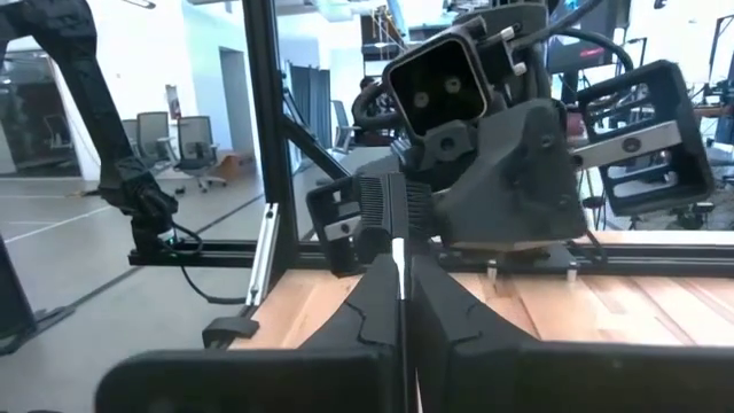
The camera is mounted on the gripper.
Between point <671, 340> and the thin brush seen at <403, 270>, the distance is 17.0 in.
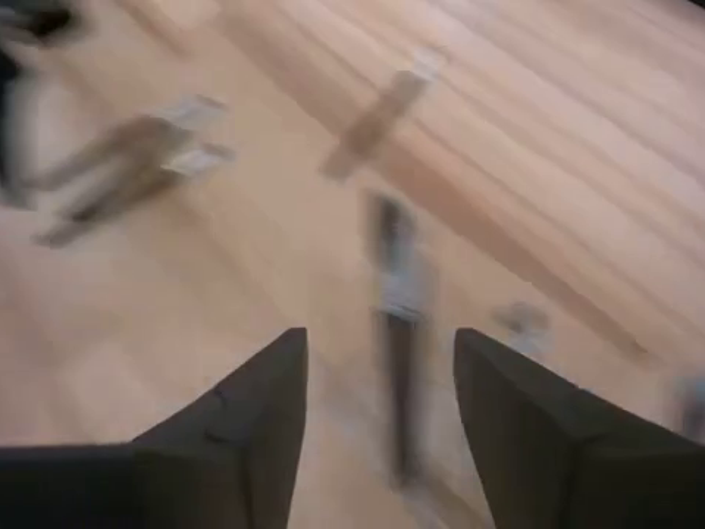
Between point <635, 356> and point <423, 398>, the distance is 4.8 in.
